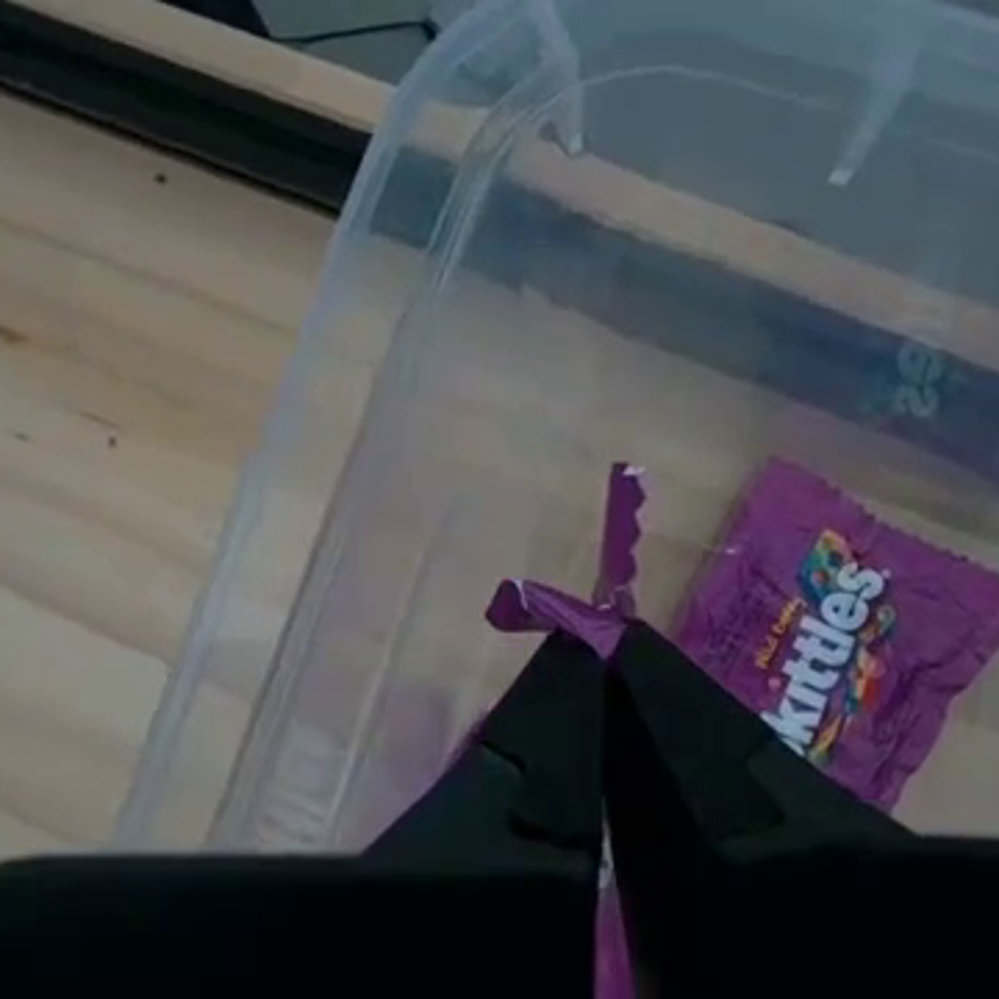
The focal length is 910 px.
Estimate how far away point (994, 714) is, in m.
0.229
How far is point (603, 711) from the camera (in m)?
0.082
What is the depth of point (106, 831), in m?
0.246
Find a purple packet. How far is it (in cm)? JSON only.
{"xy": [847, 622], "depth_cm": 22.3}
